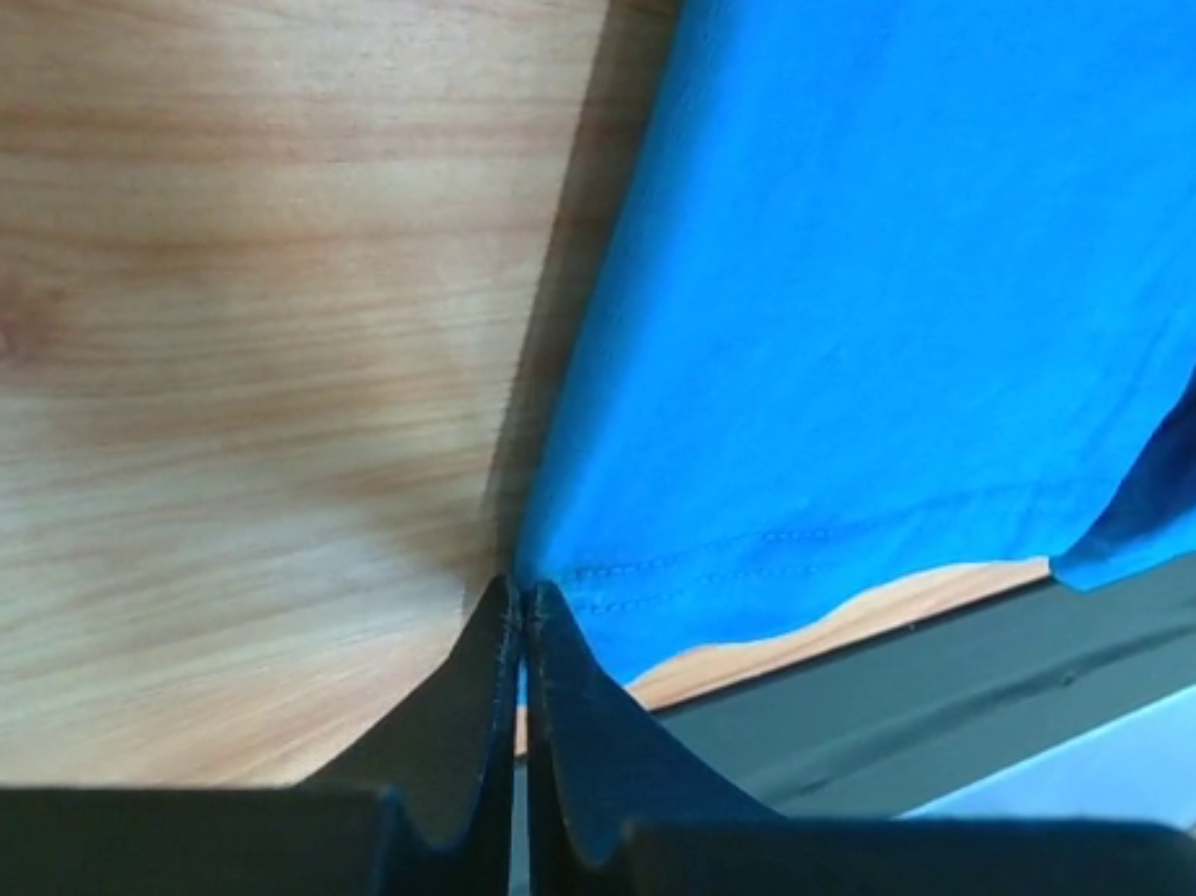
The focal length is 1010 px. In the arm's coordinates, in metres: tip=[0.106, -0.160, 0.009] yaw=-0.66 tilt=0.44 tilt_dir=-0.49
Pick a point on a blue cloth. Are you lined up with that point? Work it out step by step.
Blue cloth: at (967, 285)
Going straight down, the gripper lands at: (507, 581)
Gap right in the picture ~ 0.070 m
Gap up in the picture ~ 0.038 m
Picture right, in the arm's axes = (cos(yaw), sin(yaw)) = (cos(-0.66), sin(-0.66)) = (0.790, -0.613)
Picture up, in the arm's axes = (-sin(yaw), cos(yaw)) = (0.613, 0.790)
Move = gap right * picture right + gap up * picture up = 0.070 * (0.790, -0.613) + 0.038 * (0.613, 0.790) = (0.079, -0.013) m
Target = tip + move = (0.106, -0.160) + (0.079, -0.013) = (0.185, -0.173) m
Length of the move = sqrt(0.079**2 + (-0.013)**2) = 0.080 m
Lined up (within 0.02 m)? 0.080 >= 0.02, so no
